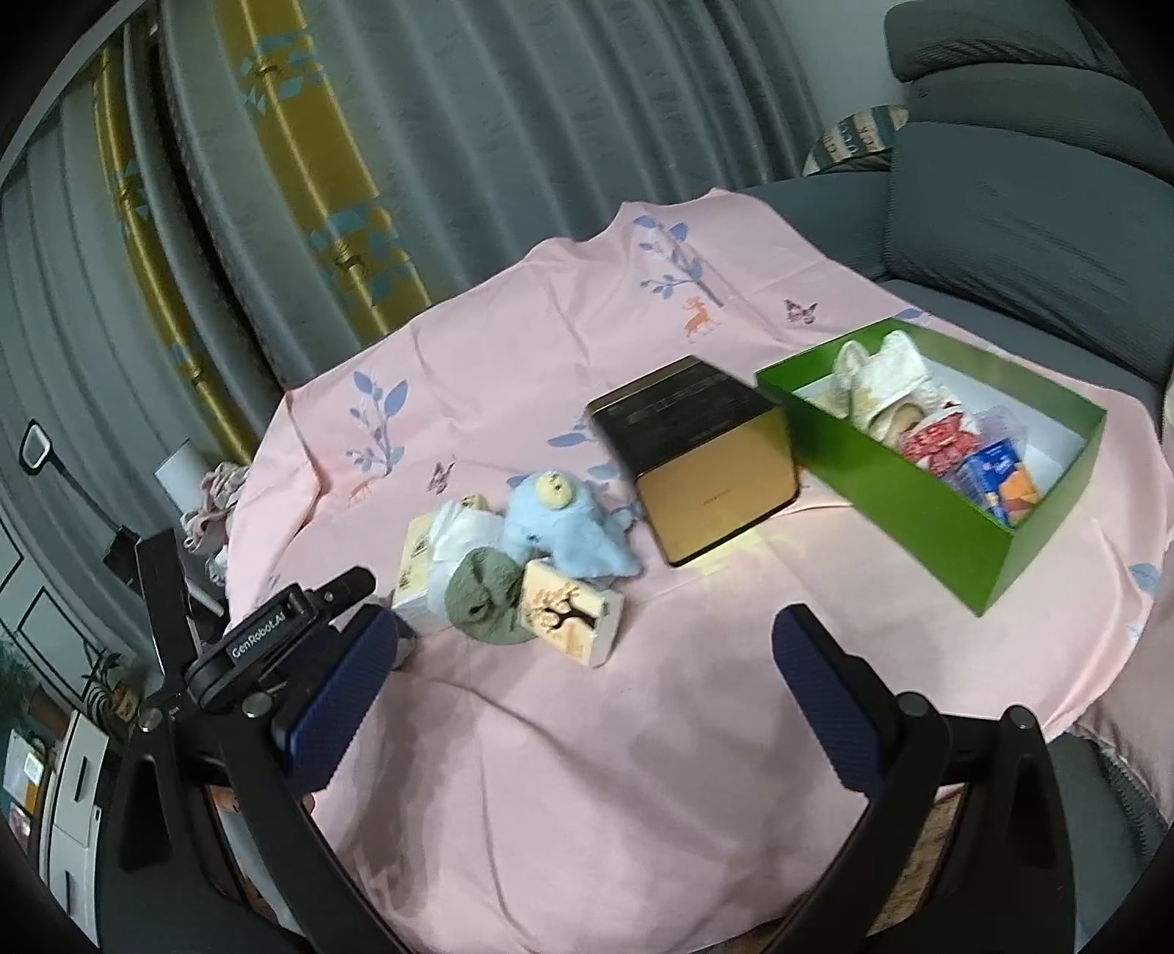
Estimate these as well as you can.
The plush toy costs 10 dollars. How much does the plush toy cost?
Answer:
The plush toy costs 10 dollars.
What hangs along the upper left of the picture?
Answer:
It is a long gray curtain with gold and blue patterned stripes.
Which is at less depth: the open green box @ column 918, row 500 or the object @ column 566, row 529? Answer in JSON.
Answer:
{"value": "open green box"}
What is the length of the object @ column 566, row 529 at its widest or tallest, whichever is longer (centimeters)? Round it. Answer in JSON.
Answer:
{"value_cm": 10}
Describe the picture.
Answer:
A black gripper reaches over a pink patterned cloth holding a small pile of soft items and tissue-like packs, a black and gold box, and a green box with things inside, with a sofa and curtains behind.
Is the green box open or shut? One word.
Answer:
Open
